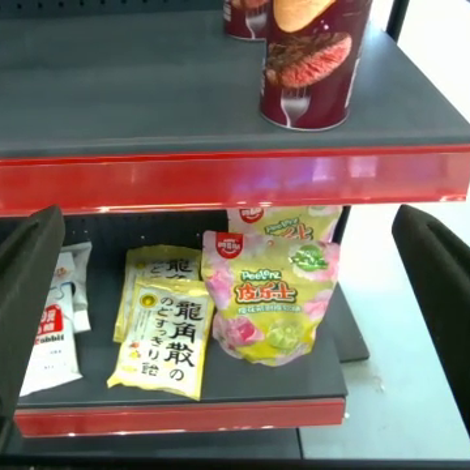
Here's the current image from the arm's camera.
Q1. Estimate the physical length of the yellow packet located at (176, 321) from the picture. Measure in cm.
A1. Best guess, 17.3 cm.

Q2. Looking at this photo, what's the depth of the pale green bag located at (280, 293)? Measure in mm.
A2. It's about 554 mm away.

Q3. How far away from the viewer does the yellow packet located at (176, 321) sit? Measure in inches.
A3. 25.8 in.

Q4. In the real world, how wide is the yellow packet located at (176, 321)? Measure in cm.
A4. It measures about 11.7 cm.

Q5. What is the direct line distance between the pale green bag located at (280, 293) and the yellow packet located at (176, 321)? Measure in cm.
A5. My estimate is 18.0 cm.

